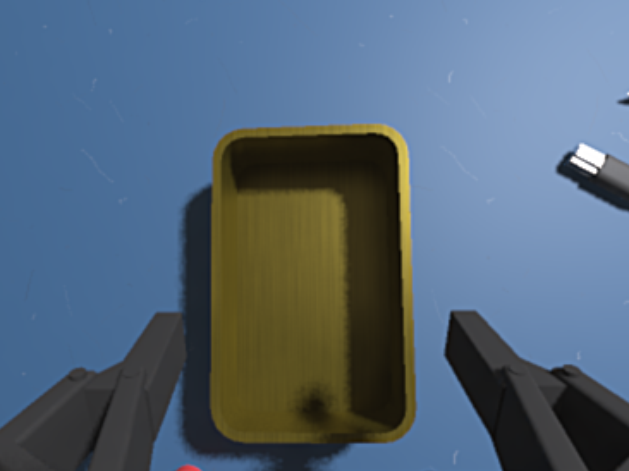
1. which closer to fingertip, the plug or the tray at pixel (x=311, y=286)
The tray
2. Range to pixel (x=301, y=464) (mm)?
261 mm
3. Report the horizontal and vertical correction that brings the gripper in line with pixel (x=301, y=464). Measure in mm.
Left: 2 mm and down: 116 mm
